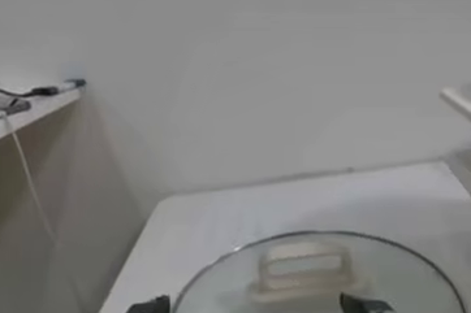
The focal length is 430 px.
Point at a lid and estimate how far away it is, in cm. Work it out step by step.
Pixel: (263, 298)
Endpoints: (193, 279), (464, 308)
Size in the image = √((464 − 193)² + (308 − 279)²) = 273 px
Actual size ≈ 28.2 cm
Depth = focal length × actual size ÷ size in the image = 430 × 28.2 ÷ 273 = 44.4 cm
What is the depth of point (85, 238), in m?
0.827
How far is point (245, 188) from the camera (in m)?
0.730
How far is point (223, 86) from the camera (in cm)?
68.9
